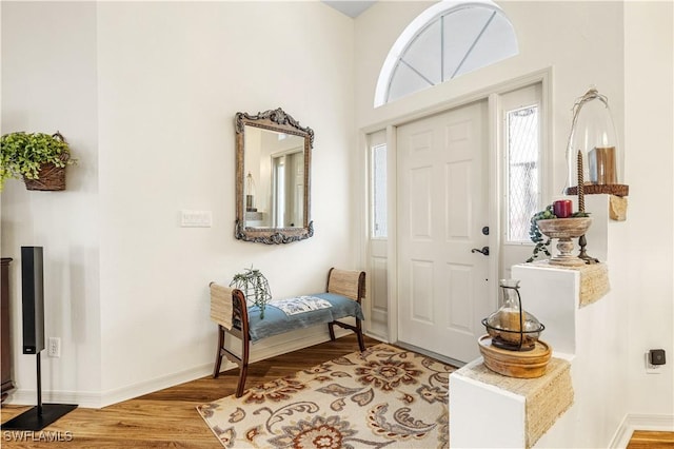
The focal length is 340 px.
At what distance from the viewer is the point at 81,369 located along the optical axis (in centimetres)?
210

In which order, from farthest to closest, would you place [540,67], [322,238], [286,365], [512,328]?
[322,238], [286,365], [540,67], [512,328]

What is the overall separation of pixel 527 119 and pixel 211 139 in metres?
2.24

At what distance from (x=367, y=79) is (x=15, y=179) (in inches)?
112

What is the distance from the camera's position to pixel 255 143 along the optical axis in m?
2.72

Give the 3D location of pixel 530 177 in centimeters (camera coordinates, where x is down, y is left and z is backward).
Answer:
(-31, -130, -225)

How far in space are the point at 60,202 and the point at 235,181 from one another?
3.58ft

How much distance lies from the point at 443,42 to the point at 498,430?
2813 millimetres

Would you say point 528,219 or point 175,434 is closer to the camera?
point 175,434

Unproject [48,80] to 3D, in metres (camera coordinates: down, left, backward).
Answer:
(-0.89, 1.79, -2.08)

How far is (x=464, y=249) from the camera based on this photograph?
2.60 meters

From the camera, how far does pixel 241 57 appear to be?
2.66 metres

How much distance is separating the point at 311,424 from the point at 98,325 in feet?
4.70

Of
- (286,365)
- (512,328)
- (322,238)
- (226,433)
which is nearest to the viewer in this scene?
(512,328)

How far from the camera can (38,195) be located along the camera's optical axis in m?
2.08

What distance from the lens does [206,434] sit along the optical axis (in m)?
1.77

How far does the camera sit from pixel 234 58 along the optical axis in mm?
2615

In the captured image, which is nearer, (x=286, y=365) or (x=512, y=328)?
(x=512, y=328)

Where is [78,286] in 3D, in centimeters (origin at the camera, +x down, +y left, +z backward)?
(38, 161, -209)

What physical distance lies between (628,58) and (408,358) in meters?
2.40

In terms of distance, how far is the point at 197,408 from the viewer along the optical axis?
2023 mm

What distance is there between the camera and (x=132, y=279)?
2.18 meters
